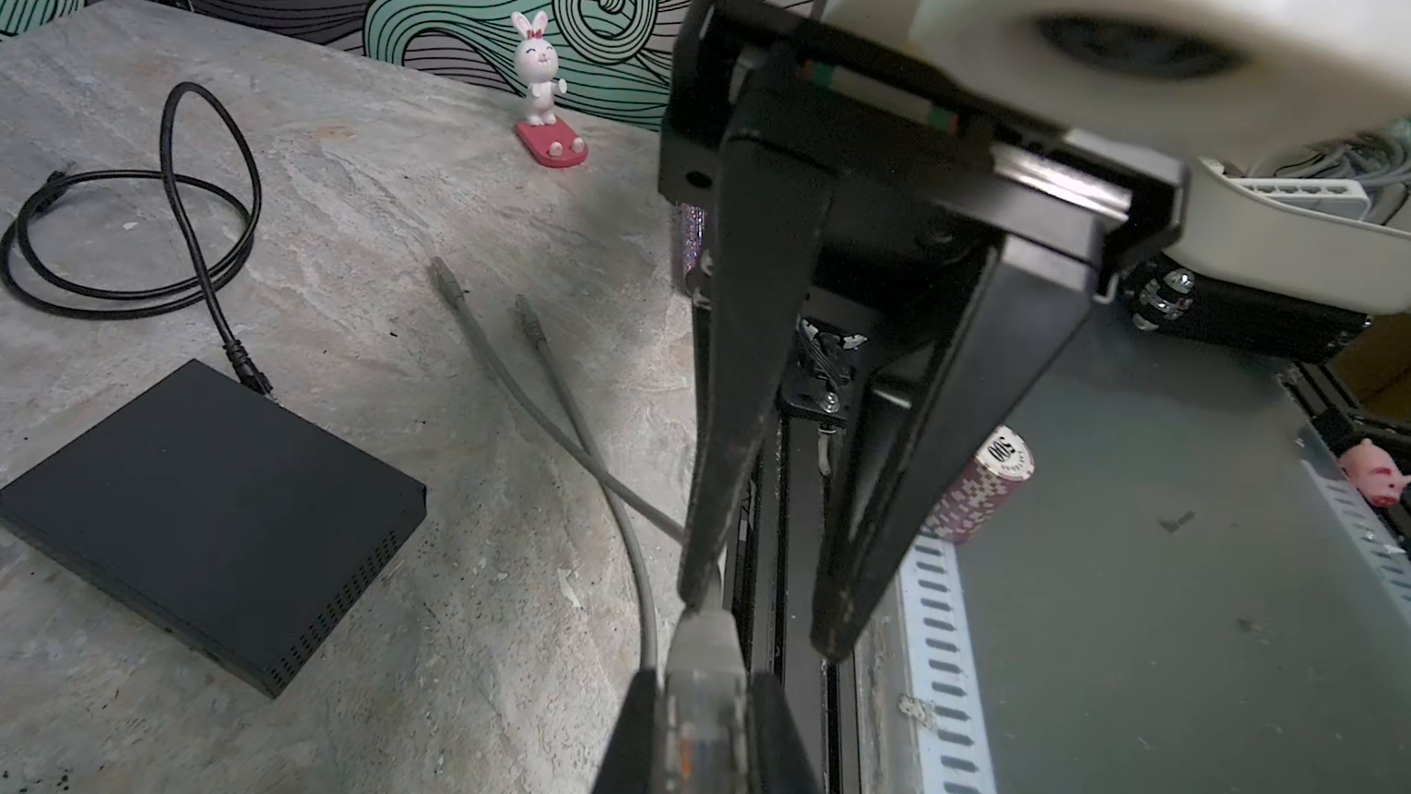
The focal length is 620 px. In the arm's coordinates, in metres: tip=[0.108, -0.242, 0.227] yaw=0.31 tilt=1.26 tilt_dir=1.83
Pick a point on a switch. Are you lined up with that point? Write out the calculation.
Switch: at (207, 513)
Going straight down, the gripper lands at: (689, 703)
Offset right in the image ≈ -0.202 m
Offset up in the image ≈ 0.130 m
Image right, in the arm's axes = (cos(yaw), sin(yaw)) = (cos(0.31), sin(0.31)) = (0.952, 0.305)
Image up, in the arm's axes = (-sin(yaw), cos(yaw)) = (-0.305, 0.952)
Move = offset right × image right + offset up × image up = -0.202 × (0.952, 0.305) + 0.130 × (-0.305, 0.952) = (-0.232, 0.062) m
Goal = tip + move = (0.108, -0.242) + (-0.232, 0.062) = (-0.124, -0.180) m
Length of the move = √((-0.232)² + 0.062²) = 0.240 m
Lined up (within 0.02 m)? 0.240 ≥ 0.02, so no
